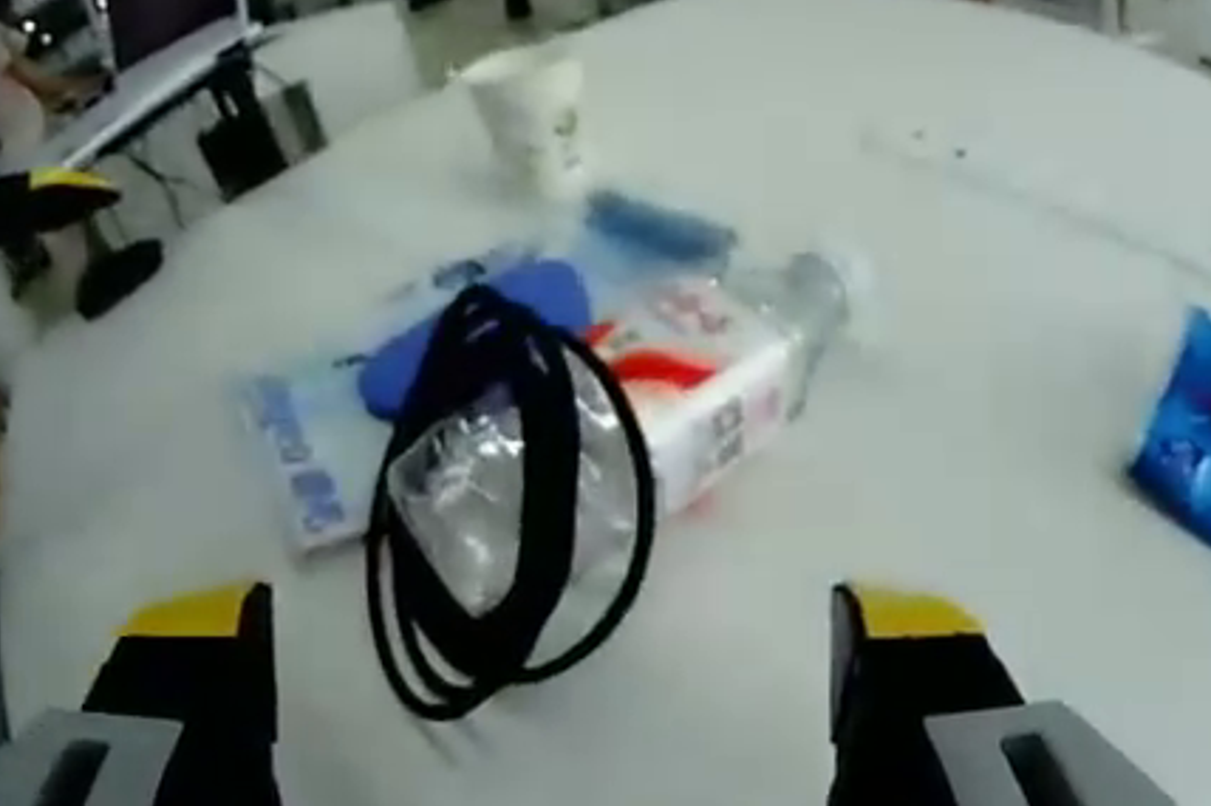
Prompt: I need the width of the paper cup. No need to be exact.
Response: 56 mm.

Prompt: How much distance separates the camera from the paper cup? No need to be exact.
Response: 312 mm.

